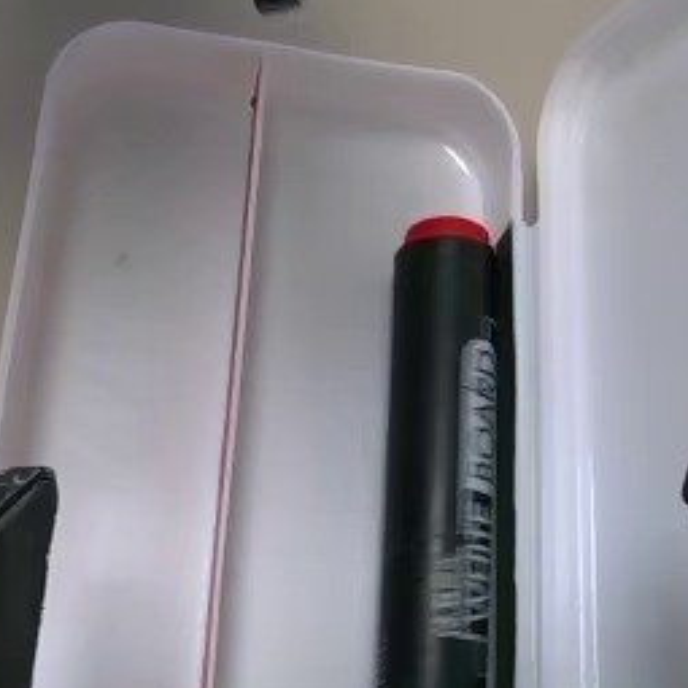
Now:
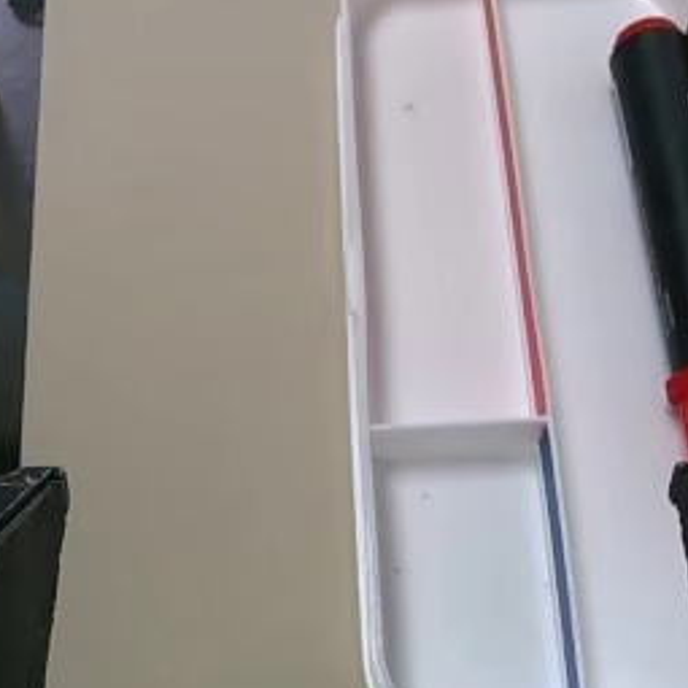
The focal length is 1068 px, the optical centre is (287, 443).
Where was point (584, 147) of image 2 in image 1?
[335, 374]
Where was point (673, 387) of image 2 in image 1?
out of view
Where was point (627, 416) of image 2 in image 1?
out of view
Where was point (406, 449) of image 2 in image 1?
out of view
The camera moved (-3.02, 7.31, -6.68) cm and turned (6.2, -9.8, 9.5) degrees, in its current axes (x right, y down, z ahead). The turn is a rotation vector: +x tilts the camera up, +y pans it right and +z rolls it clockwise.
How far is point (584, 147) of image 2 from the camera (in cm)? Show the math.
In image 1: (335, 374)
Lens distortion: small
With the camera's turn undone = (335, 374) rotated by (-6.2, 9.8, -9.5) degrees = (518, 467)
Shift in y = 467 - 147 = 320 px
Pixels from centre = 467 - 443 = 24 px
Depth = (focal length · move down - pixels from centre · move ahead) / shift = (1068 · 7.31 - 24 · (-6.68)) / 320 = (7807.08 - (-160.32)) / 320 = 7967.4 / 320 = 24.9 cm
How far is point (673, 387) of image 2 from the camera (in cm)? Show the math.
In image 1: out of view, so can't triangulate
Depth by eye ≈ 21.7 cm
